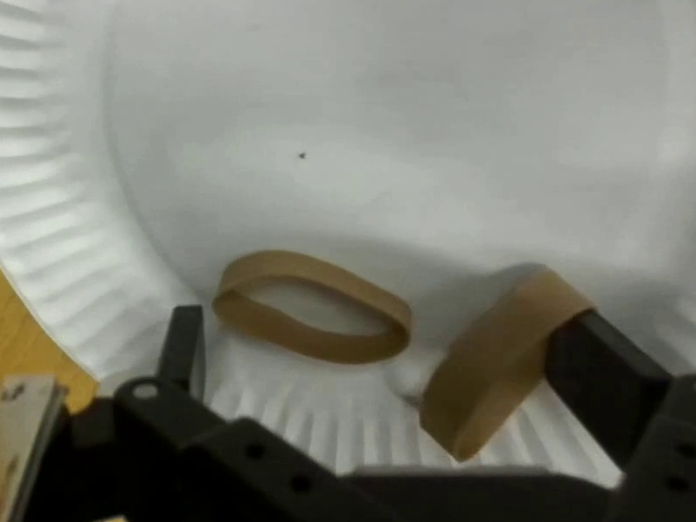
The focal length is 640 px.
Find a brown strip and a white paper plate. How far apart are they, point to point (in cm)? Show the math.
Brown strip: at (261, 268), depth: about 17.8 cm
White paper plate: at (427, 115), depth: about 15.1 cm
Difference in the image plane: about 5.4 cm
Depth difference = 17.8 - 15.1 = 2.7 cm
Straight-line distance = sqrt(difference in the image plane^2 + depth difference^2) = sqrt(5.4^2 + 2.7^2) = 6.0 cm
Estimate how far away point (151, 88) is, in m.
0.166
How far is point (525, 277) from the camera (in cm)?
16.2
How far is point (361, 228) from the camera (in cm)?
16.9
